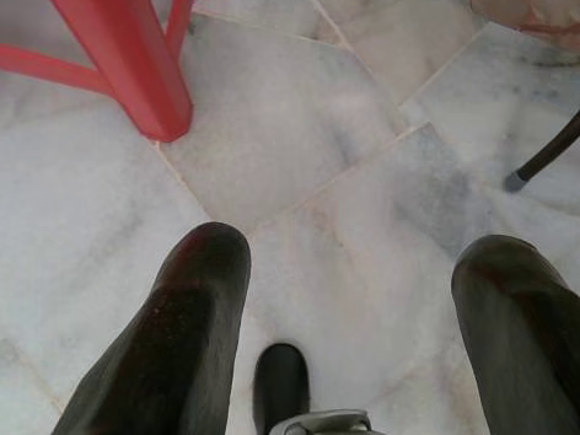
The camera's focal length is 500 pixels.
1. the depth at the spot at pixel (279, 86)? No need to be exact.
71 cm
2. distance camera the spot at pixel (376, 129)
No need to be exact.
70 cm
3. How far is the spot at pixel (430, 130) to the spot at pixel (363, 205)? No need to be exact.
15 cm
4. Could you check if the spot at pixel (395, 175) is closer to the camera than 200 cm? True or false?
True
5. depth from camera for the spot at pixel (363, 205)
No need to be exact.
68 cm
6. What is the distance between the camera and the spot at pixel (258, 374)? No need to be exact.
62 cm
